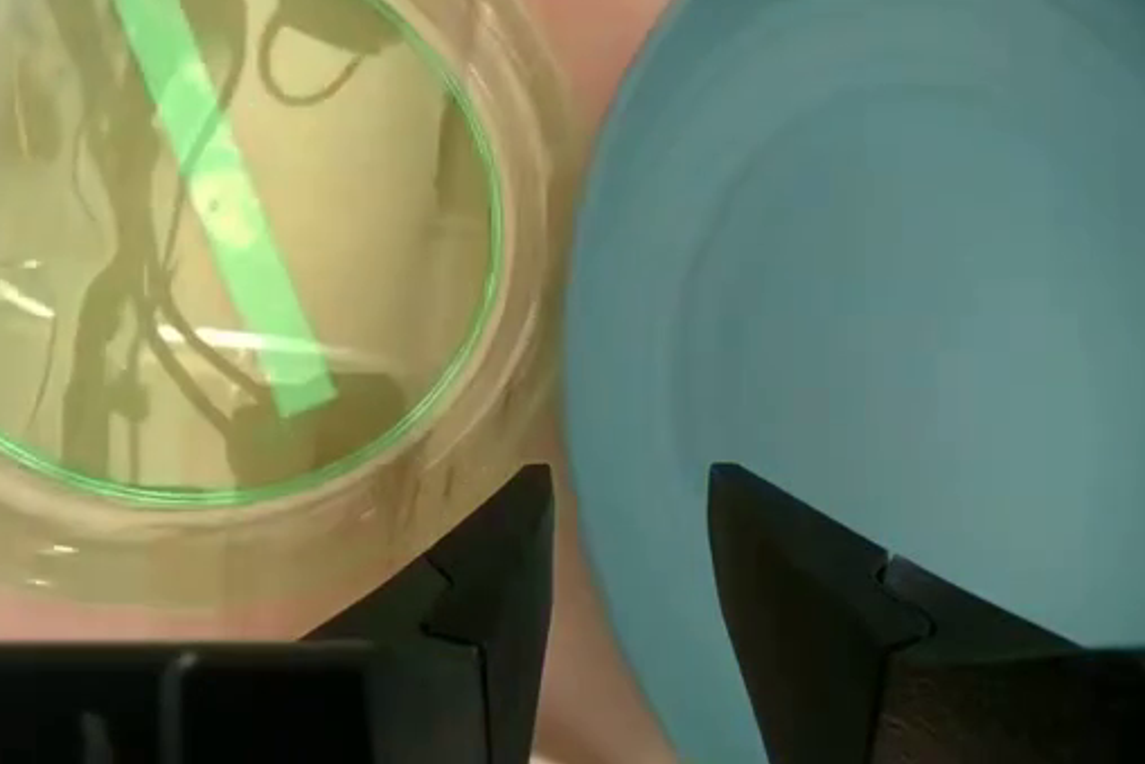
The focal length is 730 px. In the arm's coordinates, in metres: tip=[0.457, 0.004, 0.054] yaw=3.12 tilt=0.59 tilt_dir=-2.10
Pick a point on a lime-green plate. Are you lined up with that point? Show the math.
Lime-green plate: at (172, 249)
Spot straight below the gripper: (547, 483)
Gap right in the image ≈ -0.078 m
Gap up in the image ≈ 0.045 m
Image right, in the arm's axes = (cos(yaw), sin(yaw)) = (cos(3.12), sin(3.12)) = (-1.000, 0.022)
Image up, in the arm's axes = (-sin(yaw), cos(yaw)) = (-0.022, -1.000)
Move = gap right · image right + gap up · image up = -0.078 · (-1.000, 0.022) + 0.045 · (-0.022, -1.000) = (0.077, -0.047) m
New position = tip + move = (0.457, 0.004) + (0.077, -0.047) = (0.534, -0.043) m
Length of the move = √(0.077² + (-0.047)²) = 0.090 m
Lined up (within 0.02 m)? 0.090 ≥ 0.02, so no
